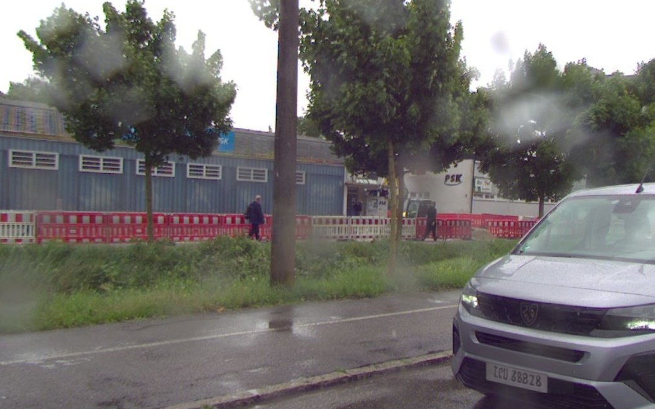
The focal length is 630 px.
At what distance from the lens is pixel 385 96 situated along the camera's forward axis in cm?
1087

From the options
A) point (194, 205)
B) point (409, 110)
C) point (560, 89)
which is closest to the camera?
point (409, 110)

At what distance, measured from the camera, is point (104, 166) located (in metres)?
31.5

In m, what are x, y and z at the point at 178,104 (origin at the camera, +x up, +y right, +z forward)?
(2.43, -3.74, 15.93)

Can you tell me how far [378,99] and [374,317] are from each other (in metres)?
4.08

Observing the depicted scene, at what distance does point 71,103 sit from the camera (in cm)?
1545

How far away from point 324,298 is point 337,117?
3.65m

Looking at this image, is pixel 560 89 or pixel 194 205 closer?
pixel 560 89

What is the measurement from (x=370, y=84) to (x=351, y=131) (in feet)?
4.59

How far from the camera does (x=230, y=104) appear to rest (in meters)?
17.8

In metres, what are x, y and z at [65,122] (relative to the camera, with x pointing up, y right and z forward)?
(1.99, -6.61, 15.98)

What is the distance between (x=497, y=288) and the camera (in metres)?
4.41

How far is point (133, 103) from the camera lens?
15.7 meters

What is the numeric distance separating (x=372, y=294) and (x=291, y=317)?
2735mm

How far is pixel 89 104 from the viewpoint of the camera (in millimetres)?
15564

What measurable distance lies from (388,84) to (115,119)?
25.3 ft

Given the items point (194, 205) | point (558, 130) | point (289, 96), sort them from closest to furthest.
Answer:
point (289, 96), point (558, 130), point (194, 205)

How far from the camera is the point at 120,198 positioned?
3230cm

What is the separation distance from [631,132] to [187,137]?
38.7 feet

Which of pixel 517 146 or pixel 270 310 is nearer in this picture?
pixel 270 310

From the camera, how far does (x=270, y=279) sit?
10.2 m

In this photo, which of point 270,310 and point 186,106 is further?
point 186,106

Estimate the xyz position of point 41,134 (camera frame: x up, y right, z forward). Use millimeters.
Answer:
(3243, -13870, 30726)
